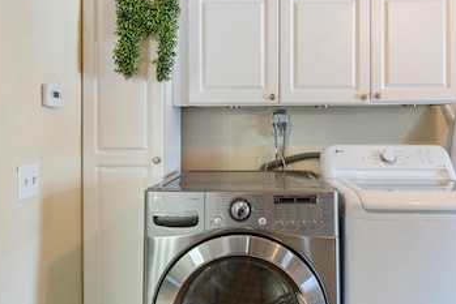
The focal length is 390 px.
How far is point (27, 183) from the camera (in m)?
1.370
